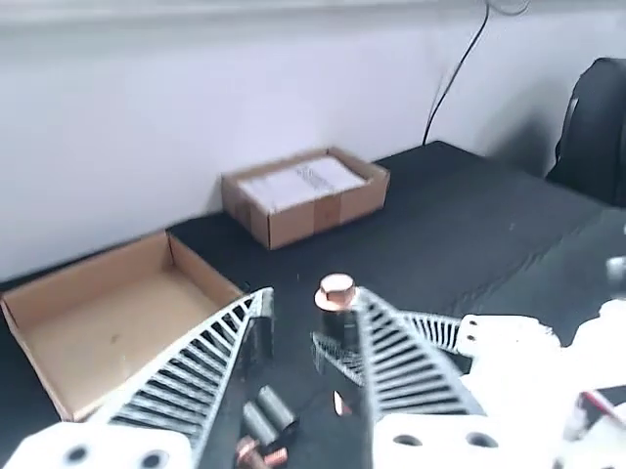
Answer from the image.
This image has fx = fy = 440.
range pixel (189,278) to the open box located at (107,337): 4.1 inches.
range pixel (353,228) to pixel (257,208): 5.9 inches.
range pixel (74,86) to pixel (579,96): 35.3 inches.
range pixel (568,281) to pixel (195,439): 23.2 inches.
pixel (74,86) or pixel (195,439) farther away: Pixel (74,86).
